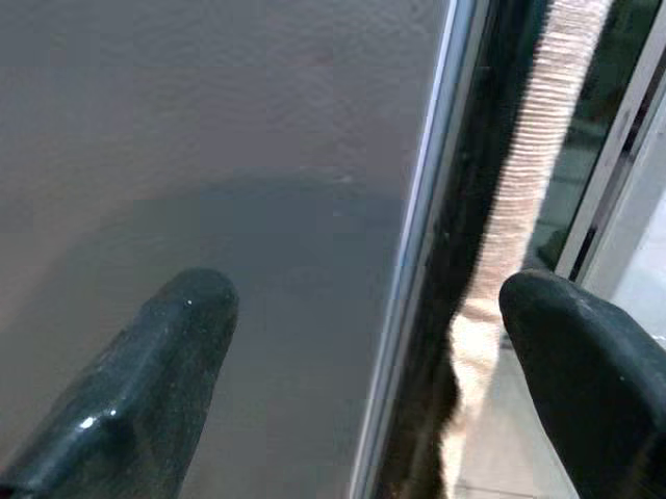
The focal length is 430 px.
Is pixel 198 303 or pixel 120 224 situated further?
pixel 120 224

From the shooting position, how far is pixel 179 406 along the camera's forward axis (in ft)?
0.221

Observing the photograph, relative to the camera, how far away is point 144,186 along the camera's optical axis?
0.143 m

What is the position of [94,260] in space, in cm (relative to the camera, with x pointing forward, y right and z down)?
(15.7, -8.8, 0.4)

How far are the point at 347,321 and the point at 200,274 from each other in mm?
80

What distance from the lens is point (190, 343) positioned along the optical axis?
7.1 cm

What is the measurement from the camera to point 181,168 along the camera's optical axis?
0.139 m

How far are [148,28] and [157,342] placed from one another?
0.325 feet

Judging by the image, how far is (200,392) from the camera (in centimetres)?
7.5

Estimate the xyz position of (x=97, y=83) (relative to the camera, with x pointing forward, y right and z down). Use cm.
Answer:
(12.9, -7.2, -5.0)

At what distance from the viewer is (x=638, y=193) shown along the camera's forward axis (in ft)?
3.723

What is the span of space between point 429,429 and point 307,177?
0.109m

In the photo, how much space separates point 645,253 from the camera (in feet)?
3.861

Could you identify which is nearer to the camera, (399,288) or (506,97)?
(506,97)

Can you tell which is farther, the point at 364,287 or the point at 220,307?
the point at 364,287

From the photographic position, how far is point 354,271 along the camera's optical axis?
0.493 ft

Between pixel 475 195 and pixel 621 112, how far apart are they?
131.4 cm
